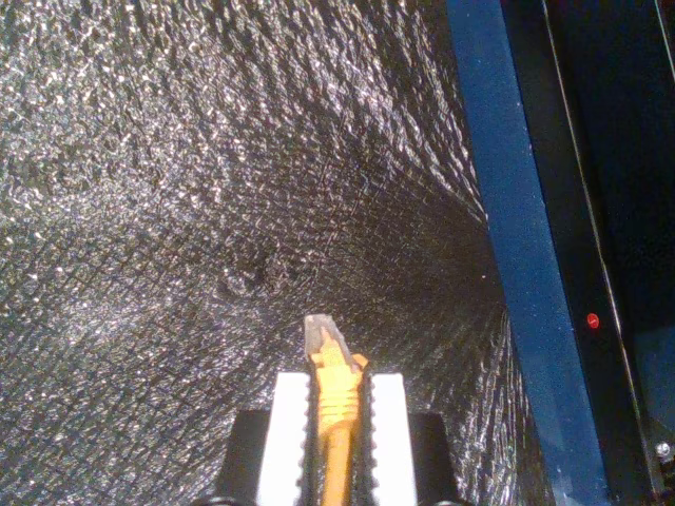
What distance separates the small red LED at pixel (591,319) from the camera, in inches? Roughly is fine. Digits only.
18
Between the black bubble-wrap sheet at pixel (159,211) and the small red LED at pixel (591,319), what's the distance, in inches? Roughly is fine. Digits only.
12
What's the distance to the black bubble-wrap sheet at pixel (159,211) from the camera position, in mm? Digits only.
338
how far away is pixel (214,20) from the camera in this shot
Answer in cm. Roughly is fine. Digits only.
36
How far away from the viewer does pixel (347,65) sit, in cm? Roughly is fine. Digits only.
39
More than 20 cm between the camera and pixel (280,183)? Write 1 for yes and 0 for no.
1
